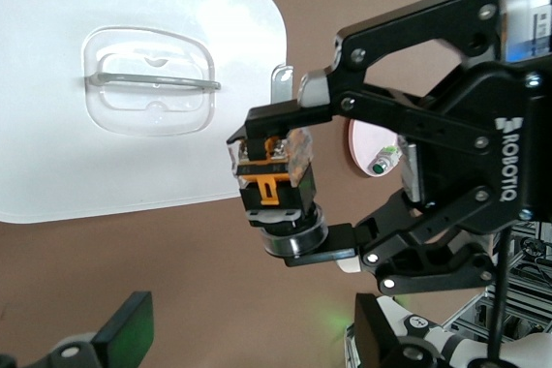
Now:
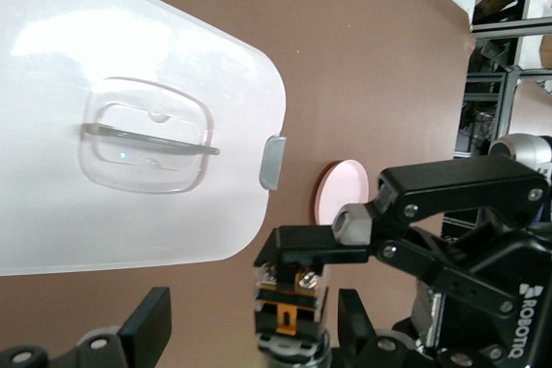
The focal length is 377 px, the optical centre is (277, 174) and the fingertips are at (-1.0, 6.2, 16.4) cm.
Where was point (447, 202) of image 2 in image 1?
[394, 39]
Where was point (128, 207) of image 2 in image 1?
[145, 151]
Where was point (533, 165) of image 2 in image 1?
[526, 11]
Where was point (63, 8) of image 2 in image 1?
out of view
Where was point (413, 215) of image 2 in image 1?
[360, 60]
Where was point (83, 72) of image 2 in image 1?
[74, 26]
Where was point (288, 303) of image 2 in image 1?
[265, 174]
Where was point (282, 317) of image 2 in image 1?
[264, 189]
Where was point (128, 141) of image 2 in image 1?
[131, 87]
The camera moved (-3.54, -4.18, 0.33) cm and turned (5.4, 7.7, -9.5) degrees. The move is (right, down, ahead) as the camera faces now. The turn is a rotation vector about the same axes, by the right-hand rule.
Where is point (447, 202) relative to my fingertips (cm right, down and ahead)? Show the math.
Same point in image 1: (394, 39)
Lens distortion: small
Corrected for the turn = (394, 39) rotated by (-5.4, -7.7, 9.5) degrees = (355, 97)
Shift in y = 97 - 202 = -105 px
Pixels from centre = 97 - 174 = -77 px
Depth = (focal length · move down - pixels from centre · move ahead) / shift = (377 · (-4.18) - (-77) · 0.33) / (-105) = (-1575.86 - (-25.41)) / (-105) = -1550.45 / (-105) = 14.8 cm
Right of the camera = (x - centre x) · depth / focal length = (447 - 277) · 14.8 / 377 = 6.7 cm
Down from the camera = (y - centre y) · depth / focal length = (202 - 174) · 14.8 / 377 = 1.1 cm
Offset = (right, down, depth) - fingertips = (6.7, 1.1, 14.8) - (-1.0, 6.2, 16.4) = (7.7, -5.1, -1.6) cm
Between the fingers? no
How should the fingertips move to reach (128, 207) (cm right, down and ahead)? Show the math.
Same point in image 1: (145, 151)
Lens distortion: small
Corrected for the turn = (145, 151) rotated by (-5.4, -7.7, 9.5) degrees = (89, 159)
Shift in y = 159 - 207 = -48 px
Pixels from centre = 159 - 174 = -15 px
Depth = (focal length · move down - pixels from centre · move ahead) / shift = (377 · (-4.18) - (-15) · 0.33) / (-48) = (-1575.86 - (-4.95)) / (-48) = -1570.91 / (-48) = 32.7 cm
Right of the camera = (x - centre x) · depth / focal length = (128 - 277) · 32.7 / 377 = -12.9 cm
Down from the camera = (y - centre y) · depth / focal length = (207 - 174) · 32.7 / 377 = 2.9 cm
Offset = (right, down, depth) - fingertips = (-12.9, 2.9, 32.7) - (-1.0, 6.2, 16.4) = (-11.9, -3.3, 16.3) cm
Between the fingers? no
